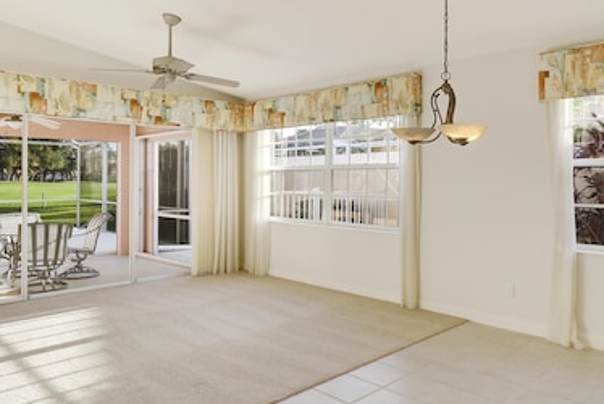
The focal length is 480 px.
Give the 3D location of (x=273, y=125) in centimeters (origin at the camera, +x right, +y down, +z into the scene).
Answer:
(-36, -102, 635)

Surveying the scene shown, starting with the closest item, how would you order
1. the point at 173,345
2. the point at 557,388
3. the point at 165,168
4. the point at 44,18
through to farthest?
the point at 557,388, the point at 173,345, the point at 44,18, the point at 165,168

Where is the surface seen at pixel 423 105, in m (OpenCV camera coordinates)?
(1.26, -0.99, 4.86)

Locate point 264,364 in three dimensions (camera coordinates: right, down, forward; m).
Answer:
(-0.27, 1.17, 3.54)

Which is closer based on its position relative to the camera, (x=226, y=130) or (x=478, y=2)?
(x=478, y=2)

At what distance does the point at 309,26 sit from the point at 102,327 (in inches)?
128

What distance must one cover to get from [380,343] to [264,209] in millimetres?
3214

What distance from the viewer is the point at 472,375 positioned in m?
3.30

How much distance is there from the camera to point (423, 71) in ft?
15.8

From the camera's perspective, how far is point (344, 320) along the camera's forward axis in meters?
4.58

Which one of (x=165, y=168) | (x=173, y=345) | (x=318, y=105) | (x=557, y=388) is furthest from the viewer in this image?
(x=165, y=168)

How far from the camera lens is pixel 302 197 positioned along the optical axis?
637 cm

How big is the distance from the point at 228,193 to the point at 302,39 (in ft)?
9.63

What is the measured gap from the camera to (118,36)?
201 inches

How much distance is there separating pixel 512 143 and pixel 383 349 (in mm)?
2113

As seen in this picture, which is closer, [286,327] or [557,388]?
[557,388]

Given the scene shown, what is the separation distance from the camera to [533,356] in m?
3.64

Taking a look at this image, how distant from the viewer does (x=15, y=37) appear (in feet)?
16.9

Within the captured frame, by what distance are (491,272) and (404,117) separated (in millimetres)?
1802

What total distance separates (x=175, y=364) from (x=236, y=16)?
2.88 m

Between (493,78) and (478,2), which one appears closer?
(478,2)

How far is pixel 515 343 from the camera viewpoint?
3.92 m

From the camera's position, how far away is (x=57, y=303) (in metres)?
5.31
